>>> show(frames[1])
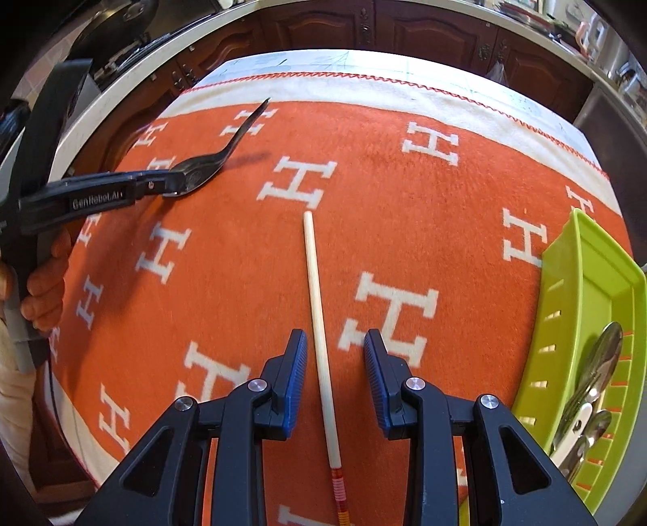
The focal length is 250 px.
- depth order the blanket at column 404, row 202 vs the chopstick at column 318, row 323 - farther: the blanket
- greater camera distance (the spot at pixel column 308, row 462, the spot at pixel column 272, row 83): the spot at pixel column 272, row 83
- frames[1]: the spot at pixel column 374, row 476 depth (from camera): 4.0 inches
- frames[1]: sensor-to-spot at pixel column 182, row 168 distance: 6.8 inches
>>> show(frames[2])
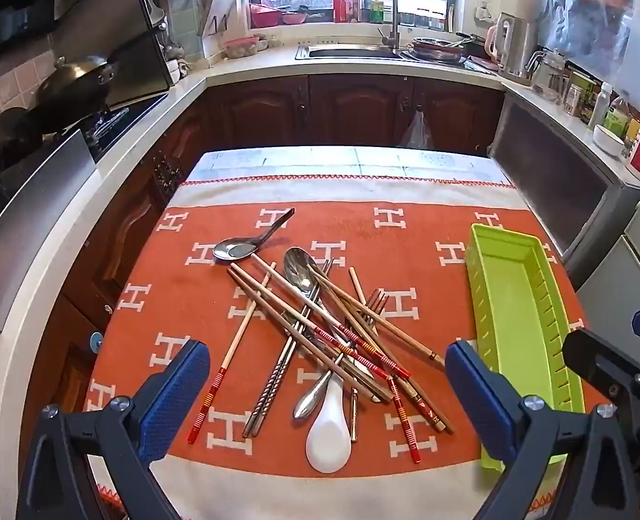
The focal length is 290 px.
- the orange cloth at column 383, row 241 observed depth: 15.6 inches
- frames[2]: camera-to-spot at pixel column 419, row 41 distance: 35.8 inches
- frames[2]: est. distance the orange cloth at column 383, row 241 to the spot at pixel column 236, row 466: 13.0 inches
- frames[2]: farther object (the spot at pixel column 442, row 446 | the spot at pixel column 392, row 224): the spot at pixel column 392, row 224
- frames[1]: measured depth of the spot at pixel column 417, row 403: 2.9 inches
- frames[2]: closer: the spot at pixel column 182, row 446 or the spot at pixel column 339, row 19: the spot at pixel column 182, row 446
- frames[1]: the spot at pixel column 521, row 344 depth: 4.6 inches
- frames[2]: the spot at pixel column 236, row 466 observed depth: 8.5 inches
